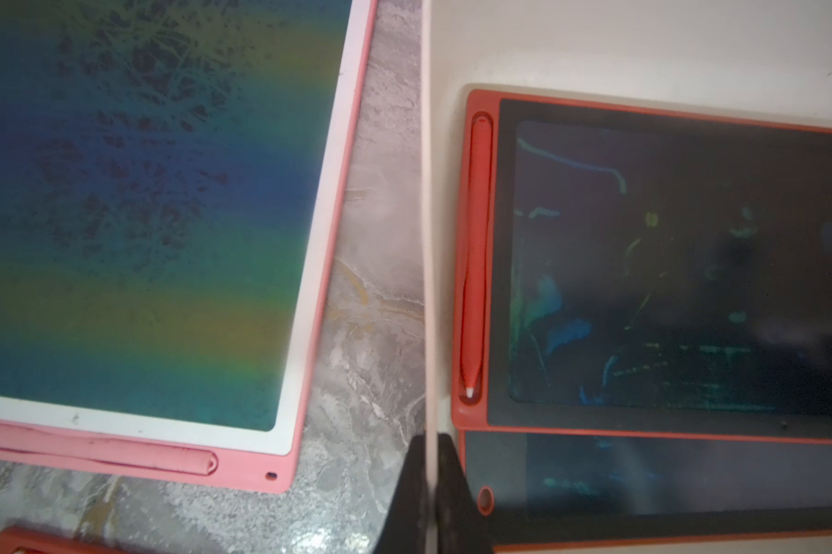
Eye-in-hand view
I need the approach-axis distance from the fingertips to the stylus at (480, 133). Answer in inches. 3.6
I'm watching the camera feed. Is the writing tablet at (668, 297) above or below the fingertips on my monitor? above
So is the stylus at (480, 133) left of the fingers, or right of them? right
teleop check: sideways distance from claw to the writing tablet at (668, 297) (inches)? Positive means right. +4.5
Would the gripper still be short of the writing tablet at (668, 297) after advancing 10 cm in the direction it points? no
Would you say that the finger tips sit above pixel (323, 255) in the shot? no
